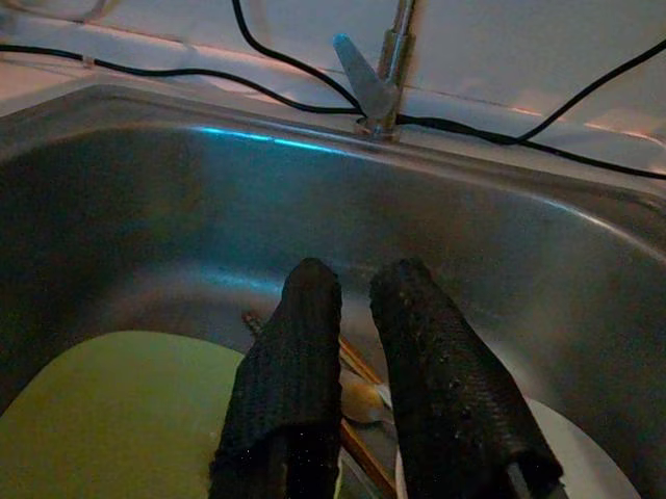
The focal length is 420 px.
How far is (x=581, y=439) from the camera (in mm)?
301

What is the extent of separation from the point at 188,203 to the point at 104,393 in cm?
16.8

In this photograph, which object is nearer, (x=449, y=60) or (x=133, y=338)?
(x=133, y=338)

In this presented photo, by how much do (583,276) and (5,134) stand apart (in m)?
0.44

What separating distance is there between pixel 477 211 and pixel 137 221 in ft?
0.97

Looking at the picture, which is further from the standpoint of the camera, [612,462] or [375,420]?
[375,420]

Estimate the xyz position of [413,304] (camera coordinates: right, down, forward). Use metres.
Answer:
(0.015, 0.011, 0.079)

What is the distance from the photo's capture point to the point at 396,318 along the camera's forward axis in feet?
0.26

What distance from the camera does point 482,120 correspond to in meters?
0.42

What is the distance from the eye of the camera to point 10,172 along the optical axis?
266 millimetres

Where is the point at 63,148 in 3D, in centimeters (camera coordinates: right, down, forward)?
(-19.5, -7.0, 30.0)

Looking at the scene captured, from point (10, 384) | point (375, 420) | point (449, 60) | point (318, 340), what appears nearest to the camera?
point (318, 340)

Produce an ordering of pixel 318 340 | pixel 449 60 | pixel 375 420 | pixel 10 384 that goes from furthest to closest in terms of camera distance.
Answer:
pixel 449 60 → pixel 375 420 → pixel 10 384 → pixel 318 340

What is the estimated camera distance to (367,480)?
1.011 feet

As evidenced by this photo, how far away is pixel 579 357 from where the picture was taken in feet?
1.10

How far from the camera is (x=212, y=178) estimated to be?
37.0 centimetres

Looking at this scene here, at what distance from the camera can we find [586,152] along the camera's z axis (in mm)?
420

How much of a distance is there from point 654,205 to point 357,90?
275 millimetres

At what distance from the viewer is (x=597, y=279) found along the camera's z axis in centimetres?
32.8

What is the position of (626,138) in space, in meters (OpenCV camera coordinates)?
(0.294, -0.106, 0.414)

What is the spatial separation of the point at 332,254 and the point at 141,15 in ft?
1.00

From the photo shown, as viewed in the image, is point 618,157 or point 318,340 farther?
point 618,157

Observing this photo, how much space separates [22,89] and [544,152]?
0.48 m
